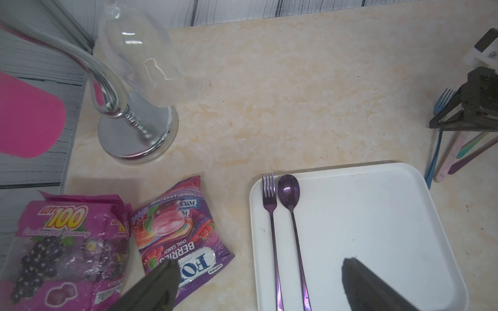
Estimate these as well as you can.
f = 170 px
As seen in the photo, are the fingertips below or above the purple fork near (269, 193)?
below
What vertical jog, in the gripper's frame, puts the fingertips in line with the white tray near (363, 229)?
down: 12.9 centimetres
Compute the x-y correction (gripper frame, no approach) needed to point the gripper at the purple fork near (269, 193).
right: 2.7 centimetres and down: 8.7 centimetres
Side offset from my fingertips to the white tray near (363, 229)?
right: 17.8 centimetres
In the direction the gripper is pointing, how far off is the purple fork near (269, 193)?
approx. 17.8 centimetres
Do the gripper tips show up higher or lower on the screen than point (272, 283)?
higher
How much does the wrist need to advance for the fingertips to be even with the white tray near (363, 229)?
approx. 14.6 centimetres
